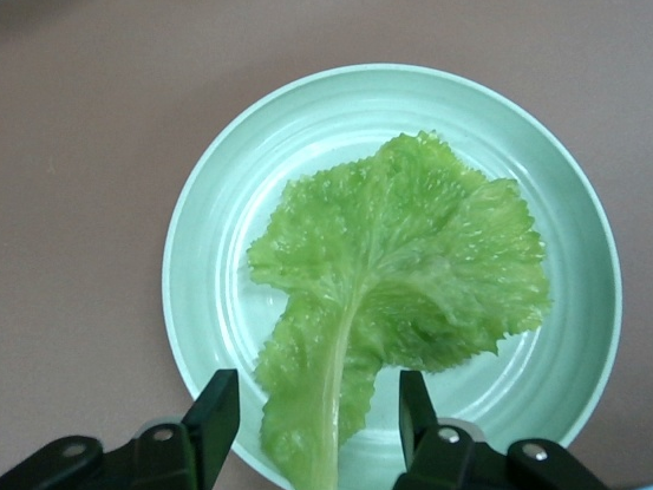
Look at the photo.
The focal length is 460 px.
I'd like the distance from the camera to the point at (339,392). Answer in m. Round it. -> about 0.18 meters
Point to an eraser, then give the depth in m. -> can't see any eraser
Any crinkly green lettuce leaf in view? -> yes
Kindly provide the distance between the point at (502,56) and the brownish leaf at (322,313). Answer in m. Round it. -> no brownish leaf visible
